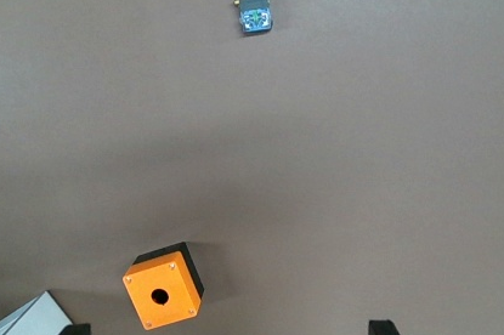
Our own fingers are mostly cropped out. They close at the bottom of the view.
Prompt: What's the approach-axis offset to the orange box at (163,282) from the fingertips? Answer in metres. Round it.
Response: 0.39

Prompt: how much left or right till im lined up with the orange box
Answer in metres. Round it. Positive means right.
Response: -0.10

